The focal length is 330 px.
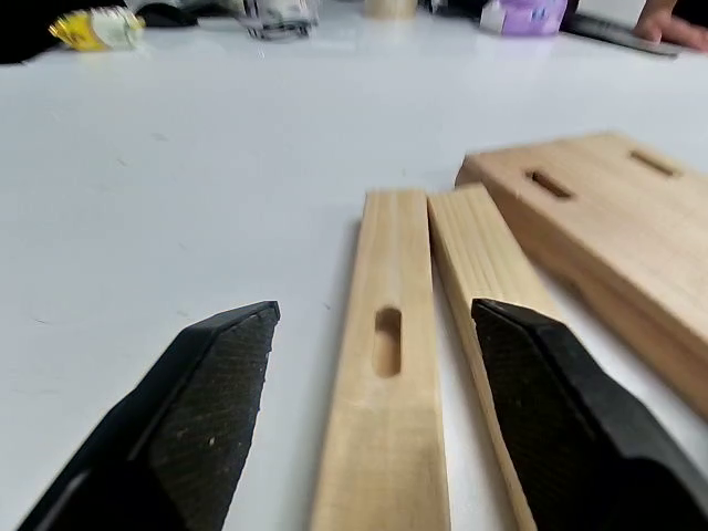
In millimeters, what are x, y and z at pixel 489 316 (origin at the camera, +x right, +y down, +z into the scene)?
(32, 8, 86)

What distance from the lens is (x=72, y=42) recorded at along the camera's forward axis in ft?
1.431

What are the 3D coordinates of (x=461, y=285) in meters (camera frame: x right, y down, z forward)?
(0.041, 0.000, 0.142)

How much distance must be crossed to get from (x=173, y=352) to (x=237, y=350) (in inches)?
0.53

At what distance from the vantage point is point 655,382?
0.423ft

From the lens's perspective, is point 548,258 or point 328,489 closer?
point 328,489

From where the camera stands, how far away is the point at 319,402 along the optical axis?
0.121 meters

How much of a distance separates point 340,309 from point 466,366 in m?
0.059

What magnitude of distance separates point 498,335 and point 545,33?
0.767 metres

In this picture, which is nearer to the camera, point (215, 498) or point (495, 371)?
point (215, 498)

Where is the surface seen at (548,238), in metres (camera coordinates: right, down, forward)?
(0.094, -0.025, 0.174)

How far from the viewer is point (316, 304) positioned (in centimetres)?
15.3

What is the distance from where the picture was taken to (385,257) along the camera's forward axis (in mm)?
150

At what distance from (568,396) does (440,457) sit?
0.156ft

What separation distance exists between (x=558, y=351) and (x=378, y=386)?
0.057 meters

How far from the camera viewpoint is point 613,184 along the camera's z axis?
196 millimetres

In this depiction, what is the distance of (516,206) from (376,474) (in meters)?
0.159

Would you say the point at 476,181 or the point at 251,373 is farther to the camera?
the point at 476,181

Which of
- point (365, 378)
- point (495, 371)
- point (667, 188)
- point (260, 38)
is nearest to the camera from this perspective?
point (495, 371)

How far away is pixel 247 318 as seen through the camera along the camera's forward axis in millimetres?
82

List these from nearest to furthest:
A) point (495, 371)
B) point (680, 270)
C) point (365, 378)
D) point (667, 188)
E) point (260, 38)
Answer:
point (495, 371)
point (365, 378)
point (680, 270)
point (667, 188)
point (260, 38)

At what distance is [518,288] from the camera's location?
140 millimetres

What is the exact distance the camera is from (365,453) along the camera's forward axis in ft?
0.303
